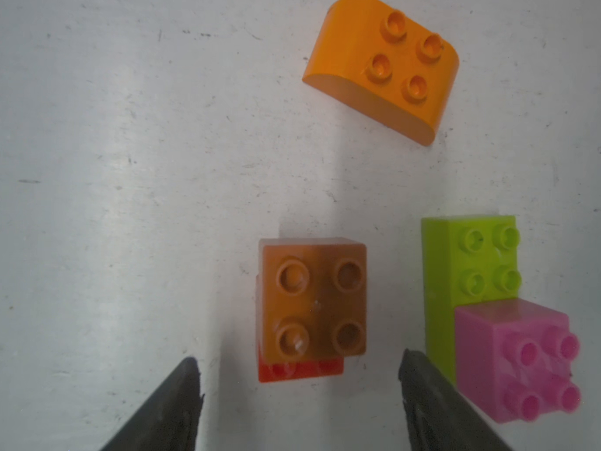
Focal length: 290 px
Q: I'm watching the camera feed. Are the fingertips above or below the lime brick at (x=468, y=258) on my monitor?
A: below
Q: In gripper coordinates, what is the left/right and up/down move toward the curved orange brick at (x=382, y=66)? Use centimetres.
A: right 3.5 centimetres, up 8.0 centimetres
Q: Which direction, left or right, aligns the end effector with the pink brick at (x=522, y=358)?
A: right
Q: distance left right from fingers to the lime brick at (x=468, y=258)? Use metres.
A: right 0.072 metres
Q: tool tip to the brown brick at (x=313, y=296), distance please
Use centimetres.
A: ~2.3 centimetres
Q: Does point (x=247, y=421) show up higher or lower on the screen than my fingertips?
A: lower
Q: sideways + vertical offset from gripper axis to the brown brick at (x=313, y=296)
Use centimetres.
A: right 0.6 centimetres, up 2.1 centimetres
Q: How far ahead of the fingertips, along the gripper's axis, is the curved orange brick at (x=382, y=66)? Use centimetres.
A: ~6.2 centimetres
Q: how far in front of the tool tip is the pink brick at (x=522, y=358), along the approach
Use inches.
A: ~0.3 inches
